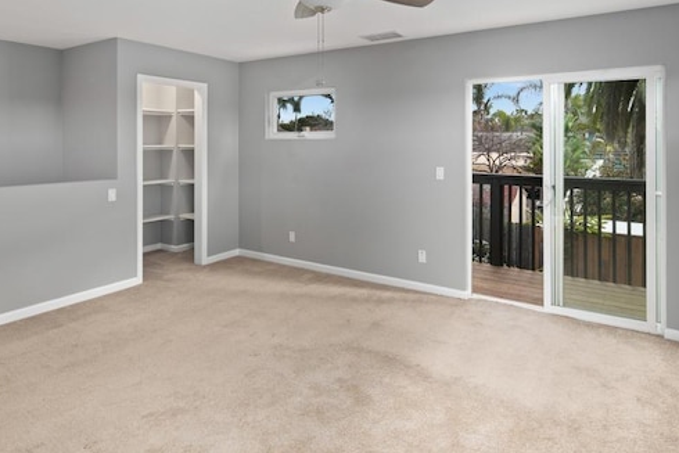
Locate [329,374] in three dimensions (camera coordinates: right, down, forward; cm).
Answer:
(-6, 92, 299)

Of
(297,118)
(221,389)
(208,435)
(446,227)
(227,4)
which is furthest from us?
(297,118)

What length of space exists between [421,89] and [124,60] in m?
2.91

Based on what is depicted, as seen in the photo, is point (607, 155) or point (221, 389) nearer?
point (221, 389)

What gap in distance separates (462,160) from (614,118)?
49.9 inches

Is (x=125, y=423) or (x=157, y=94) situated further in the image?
(x=157, y=94)

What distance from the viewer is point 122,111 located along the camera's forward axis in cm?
468

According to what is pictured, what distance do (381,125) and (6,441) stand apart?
3.74m

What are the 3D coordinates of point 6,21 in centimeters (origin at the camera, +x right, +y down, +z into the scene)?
(-280, -173, 402)

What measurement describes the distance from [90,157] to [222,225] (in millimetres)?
1646

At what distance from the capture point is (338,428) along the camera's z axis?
7.91ft

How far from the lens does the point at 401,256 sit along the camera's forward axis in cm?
478

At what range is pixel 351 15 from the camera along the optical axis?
3697mm

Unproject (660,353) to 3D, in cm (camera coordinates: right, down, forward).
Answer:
(221, 88, 319)

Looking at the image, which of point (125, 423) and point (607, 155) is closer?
point (125, 423)

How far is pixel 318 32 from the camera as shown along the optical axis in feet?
14.0

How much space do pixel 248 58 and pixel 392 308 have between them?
11.3 feet

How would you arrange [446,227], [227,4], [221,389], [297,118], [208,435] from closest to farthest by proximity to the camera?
[208,435] → [221,389] → [227,4] → [446,227] → [297,118]

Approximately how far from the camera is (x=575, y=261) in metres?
3.91

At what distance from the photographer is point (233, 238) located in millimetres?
6135

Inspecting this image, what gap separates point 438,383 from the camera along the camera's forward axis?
9.39 feet

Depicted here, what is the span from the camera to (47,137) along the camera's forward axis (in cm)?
521

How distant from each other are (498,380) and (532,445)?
65 centimetres
